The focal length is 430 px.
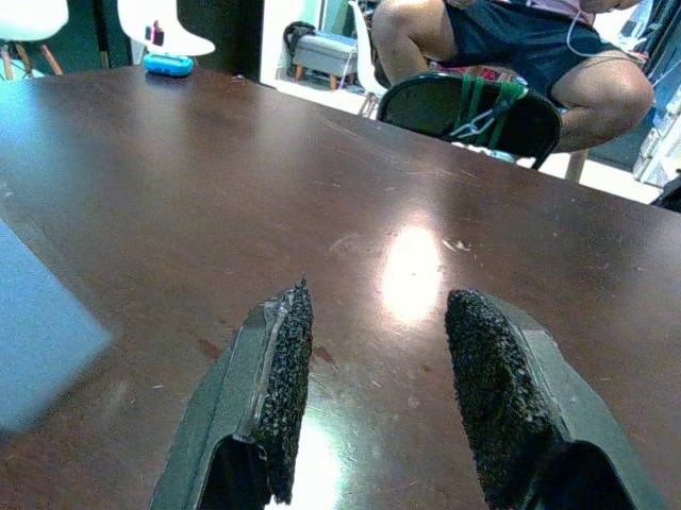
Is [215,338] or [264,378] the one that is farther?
[215,338]

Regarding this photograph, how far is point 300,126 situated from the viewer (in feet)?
1.815

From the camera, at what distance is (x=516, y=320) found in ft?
0.293

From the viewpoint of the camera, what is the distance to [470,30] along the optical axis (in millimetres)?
1066

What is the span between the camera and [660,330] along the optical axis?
31.1 centimetres

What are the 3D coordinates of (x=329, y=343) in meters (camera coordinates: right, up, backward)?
(-0.008, -0.055, -0.249)

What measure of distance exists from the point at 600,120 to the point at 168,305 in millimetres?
1023

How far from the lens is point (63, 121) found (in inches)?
17.41

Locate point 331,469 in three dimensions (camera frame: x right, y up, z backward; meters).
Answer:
(-0.005, -0.097, -0.190)

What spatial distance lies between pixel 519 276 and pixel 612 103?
81.3 centimetres

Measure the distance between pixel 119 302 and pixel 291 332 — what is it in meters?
0.195

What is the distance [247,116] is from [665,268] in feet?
1.584

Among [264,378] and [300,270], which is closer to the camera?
[264,378]

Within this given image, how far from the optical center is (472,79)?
34.52 inches

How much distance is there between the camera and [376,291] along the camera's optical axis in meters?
0.295

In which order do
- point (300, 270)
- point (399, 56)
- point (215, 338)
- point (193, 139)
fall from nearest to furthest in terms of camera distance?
point (215, 338), point (300, 270), point (193, 139), point (399, 56)

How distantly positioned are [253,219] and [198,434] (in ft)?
0.941

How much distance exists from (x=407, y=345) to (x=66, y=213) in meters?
0.258

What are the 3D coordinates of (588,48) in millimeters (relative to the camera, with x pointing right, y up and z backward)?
(574, 469, -1007)

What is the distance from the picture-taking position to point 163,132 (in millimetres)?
461

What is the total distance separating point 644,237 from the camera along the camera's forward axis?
43.8 centimetres

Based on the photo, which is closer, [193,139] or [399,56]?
[193,139]

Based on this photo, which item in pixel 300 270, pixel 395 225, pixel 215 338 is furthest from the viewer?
pixel 395 225
